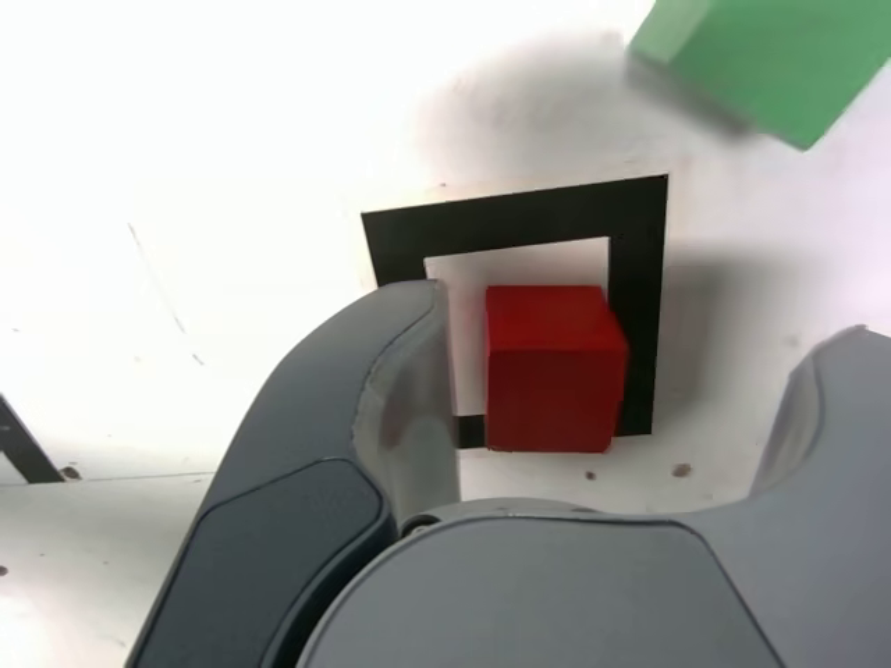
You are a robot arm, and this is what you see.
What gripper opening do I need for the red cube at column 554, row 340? 1.5 in, roughly.
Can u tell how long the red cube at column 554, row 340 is around 2.2 in
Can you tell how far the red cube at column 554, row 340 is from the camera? It's about 6.2 in away.
